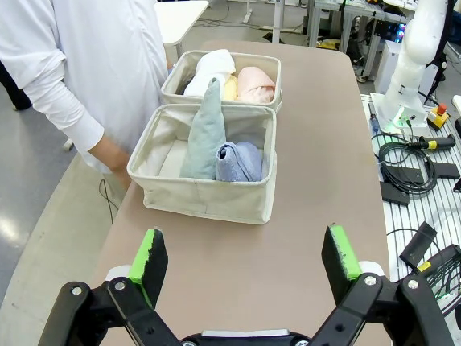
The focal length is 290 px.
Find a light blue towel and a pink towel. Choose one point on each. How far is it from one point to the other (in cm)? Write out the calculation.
Light blue towel: pixel (207, 137), depth ≈ 58.1 cm
Pink towel: pixel (257, 88), depth ≈ 75.3 cm
Gap across the image ≈ 18.1 cm
Depth gap = 75.3 - 58.1 = 17.2 cm
Total distance = √(gap across the image² + depth gap²) = √(18.1² + 17.2²) = 25.0 cm
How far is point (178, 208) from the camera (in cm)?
59.9
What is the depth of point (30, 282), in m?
1.268
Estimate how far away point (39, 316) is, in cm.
113.8
